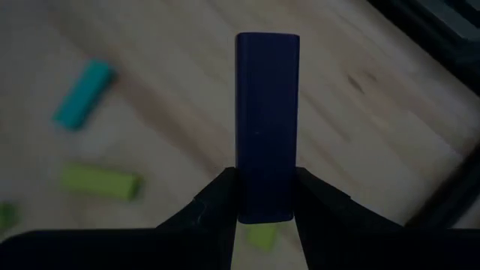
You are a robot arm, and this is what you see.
Query: How far does the camera sit from the green block @ x=88, y=179, in cm? No need to be exact. Digits only.
Result: 24
Query: how big is the green block @ x=88, y=179 lengthwise
I need it in cm. No need to be exact. Digits only.
Result: 8
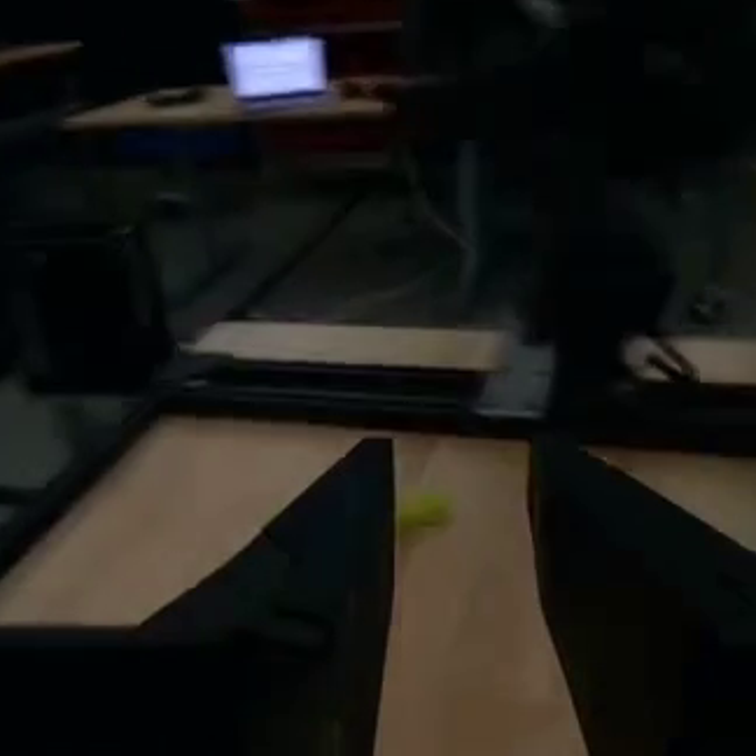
Query: How far does the camera sit from the laptop @ x=276, y=68, in cm? No need to be exact. Digits only.
Result: 265
Query: how big is the laptop @ x=276, y=68 lengthwise
I need it in cm. No need to be exact. Digits only.
Result: 35
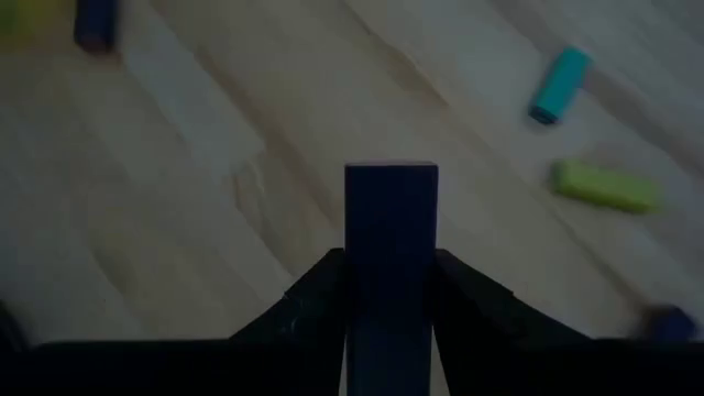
Query: How far does the camera sit from the green block @ x=612, y=188, in cm? No need to be exact. Digits only.
Result: 27
